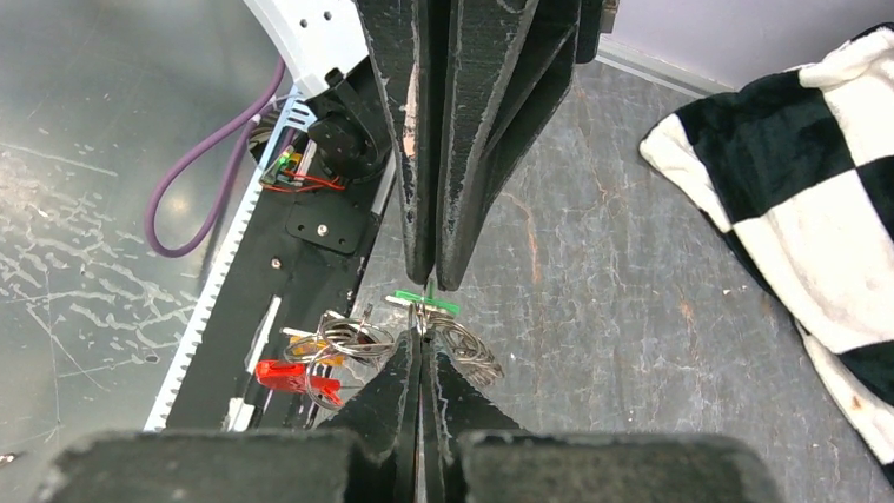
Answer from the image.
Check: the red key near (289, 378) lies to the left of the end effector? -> yep
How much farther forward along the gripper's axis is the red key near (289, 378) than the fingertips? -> 0.9 centimetres
